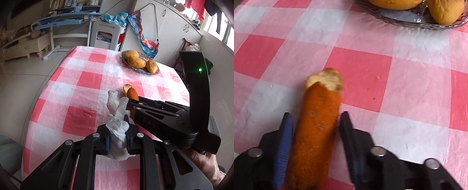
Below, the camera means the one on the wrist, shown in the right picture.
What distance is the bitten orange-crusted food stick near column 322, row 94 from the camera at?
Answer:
I'd estimate 12.2 cm.
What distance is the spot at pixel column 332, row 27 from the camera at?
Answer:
I'd estimate 17.7 cm.
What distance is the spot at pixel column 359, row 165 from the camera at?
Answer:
I'd estimate 7.8 cm.
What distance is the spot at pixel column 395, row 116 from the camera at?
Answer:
I'd estimate 12.8 cm.
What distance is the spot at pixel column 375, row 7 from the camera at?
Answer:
I'd estimate 18.3 cm.
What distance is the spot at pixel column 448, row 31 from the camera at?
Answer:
I'd estimate 16.4 cm.
